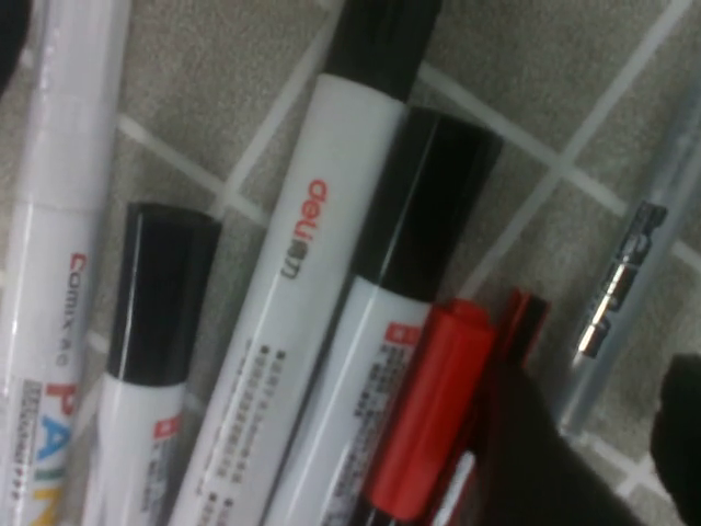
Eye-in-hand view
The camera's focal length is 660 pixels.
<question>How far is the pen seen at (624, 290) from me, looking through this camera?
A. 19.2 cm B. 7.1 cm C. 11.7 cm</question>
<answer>C.</answer>
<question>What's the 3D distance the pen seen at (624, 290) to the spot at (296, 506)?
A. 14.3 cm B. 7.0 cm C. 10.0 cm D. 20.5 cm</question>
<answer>B.</answer>
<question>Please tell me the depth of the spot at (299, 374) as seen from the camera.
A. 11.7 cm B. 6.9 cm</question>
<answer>A.</answer>
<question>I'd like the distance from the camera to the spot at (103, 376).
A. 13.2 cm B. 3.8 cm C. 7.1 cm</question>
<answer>A.</answer>
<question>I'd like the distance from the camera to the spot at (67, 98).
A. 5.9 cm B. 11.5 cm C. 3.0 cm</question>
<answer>B.</answer>
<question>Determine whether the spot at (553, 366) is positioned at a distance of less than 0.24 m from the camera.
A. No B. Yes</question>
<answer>B.</answer>
